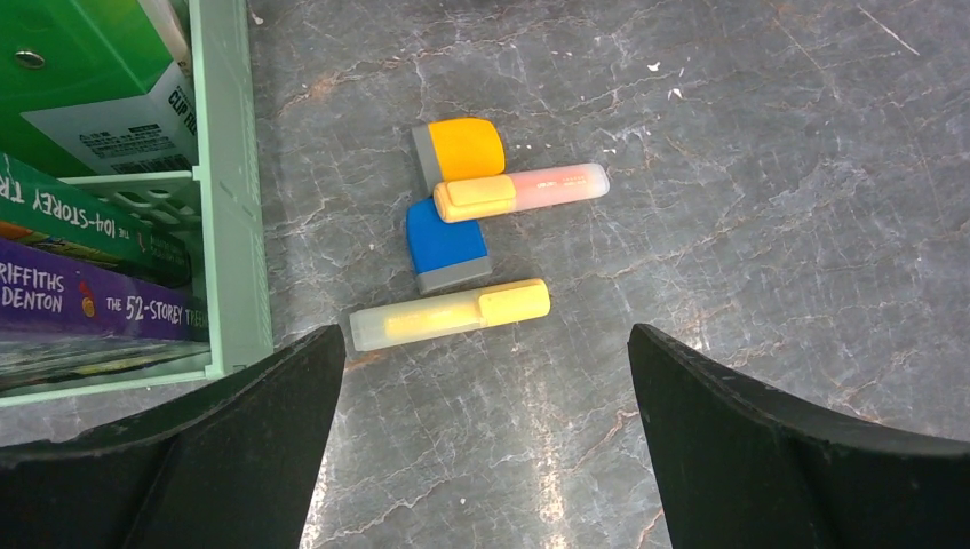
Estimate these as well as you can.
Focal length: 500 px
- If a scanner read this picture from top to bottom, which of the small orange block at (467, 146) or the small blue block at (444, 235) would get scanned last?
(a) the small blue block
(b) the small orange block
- a
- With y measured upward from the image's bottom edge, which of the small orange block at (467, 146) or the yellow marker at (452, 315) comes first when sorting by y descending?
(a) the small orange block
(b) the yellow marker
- a
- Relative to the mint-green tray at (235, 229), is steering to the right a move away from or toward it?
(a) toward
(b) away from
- b
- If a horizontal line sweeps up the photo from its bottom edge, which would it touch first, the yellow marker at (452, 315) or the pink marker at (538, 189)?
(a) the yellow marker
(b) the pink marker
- a
